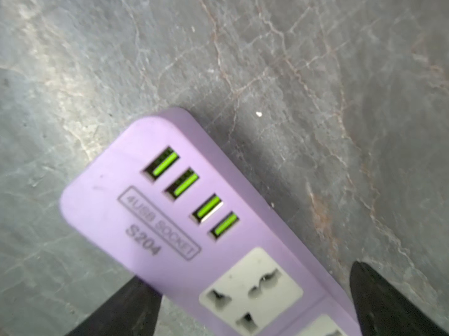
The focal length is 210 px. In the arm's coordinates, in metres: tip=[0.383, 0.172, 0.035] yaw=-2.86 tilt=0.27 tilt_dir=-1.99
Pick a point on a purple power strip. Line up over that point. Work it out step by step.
Purple power strip: pixel (164, 215)
Spot straight below the gripper: (252, 272)
Gap right in the picture ≈ -0.033 m
Gap up in the picture ≈ 0.033 m
Picture right, in the arm's axes = (cos(yaw), sin(yaw)) = (cos(-2.86), sin(-2.86)) = (-0.961, -0.278)
Picture up, in the arm's axes = (-sin(yaw), cos(yaw)) = (0.278, -0.961)
Move = gap right · picture right + gap up · picture up = -0.033 · (-0.961, -0.278) + 0.033 · (0.278, -0.961) = (0.041, -0.023) m
Target = tip + move = (0.383, 0.172) + (0.041, -0.023) = (0.424, 0.149) m
Distance to move = √(0.041² + (-0.023)²) = 0.047 m
Lined up already (within 0.02 m)? 0.047 ≥ 0.02, so no
